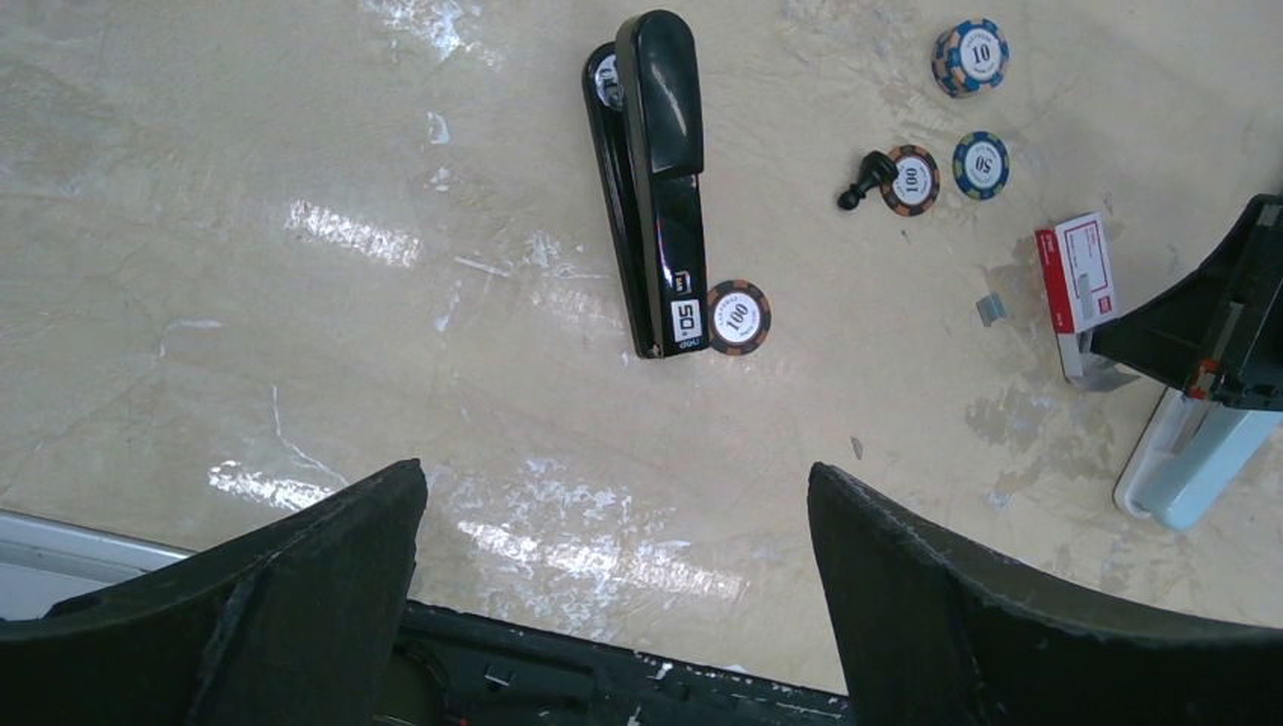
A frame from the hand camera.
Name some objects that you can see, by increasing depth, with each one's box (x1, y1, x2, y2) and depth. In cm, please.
- black stapler: [582, 11, 710, 358]; 25.6 cm
- poker chip: [708, 280, 772, 355]; 34.2 cm
- black chess pawn: [837, 151, 899, 210]; 34.6 cm
- poker chip: [932, 18, 1009, 98]; 35.7 cm
- poker chip: [881, 145, 940, 216]; 36.8 cm
- poker chip: [953, 132, 1011, 200]; 38.0 cm
- red and white box: [1036, 213, 1120, 377]; 39.1 cm

